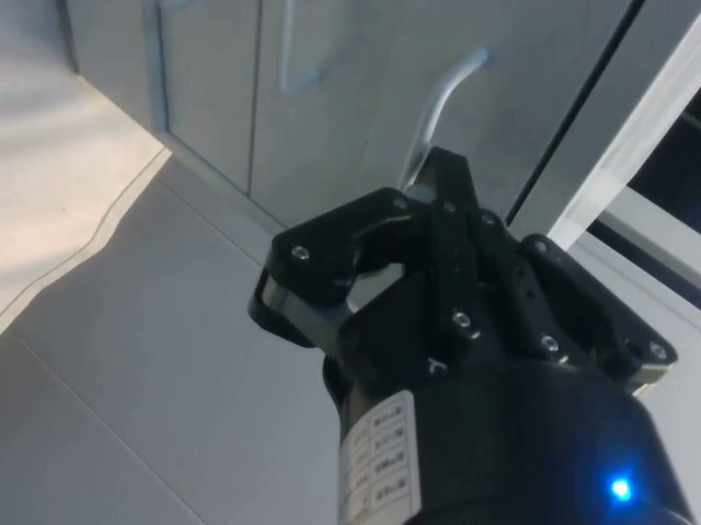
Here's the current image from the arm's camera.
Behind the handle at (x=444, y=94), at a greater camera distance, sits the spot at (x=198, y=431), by 945 millimeters.
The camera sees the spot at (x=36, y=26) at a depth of 434 millimeters.
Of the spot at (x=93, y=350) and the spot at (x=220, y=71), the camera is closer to the spot at (x=220, y=71).
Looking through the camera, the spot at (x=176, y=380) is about 1205 millimeters away.
